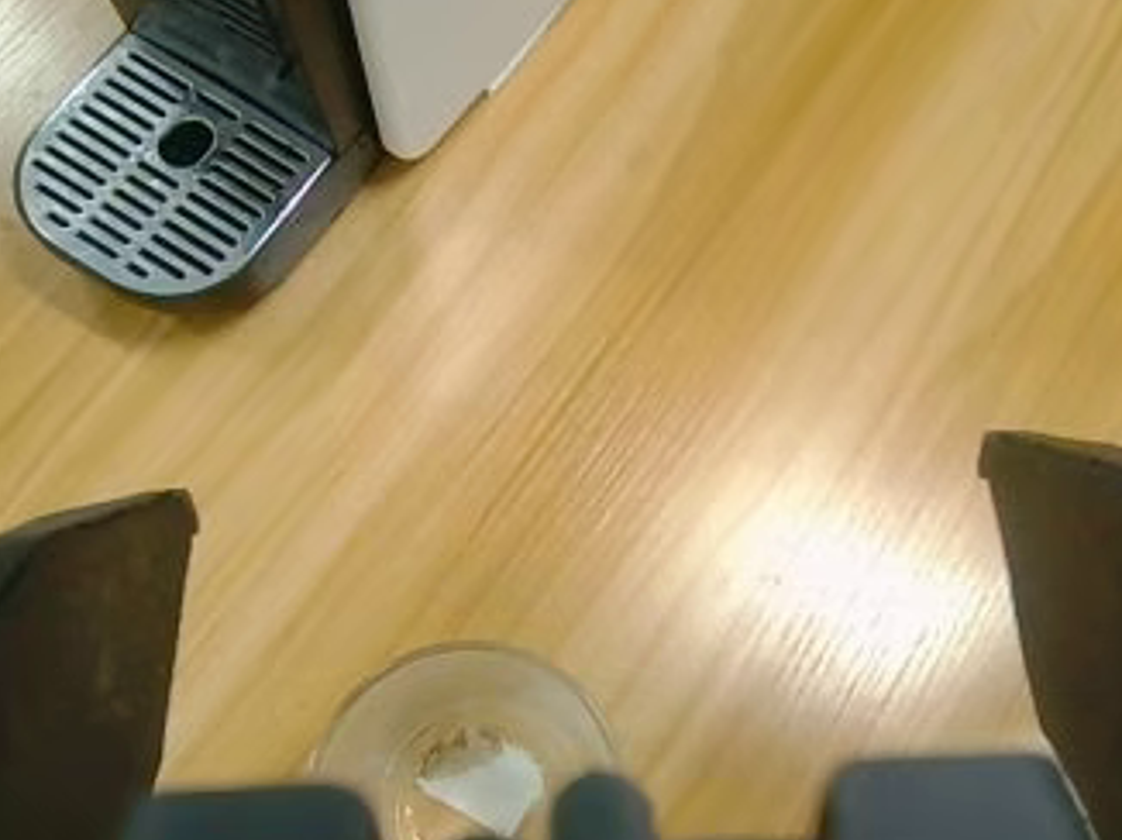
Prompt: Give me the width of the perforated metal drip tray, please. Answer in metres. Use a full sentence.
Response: A grasp on the perforated metal drip tray requires a jaw opening of about 0.089 metres.

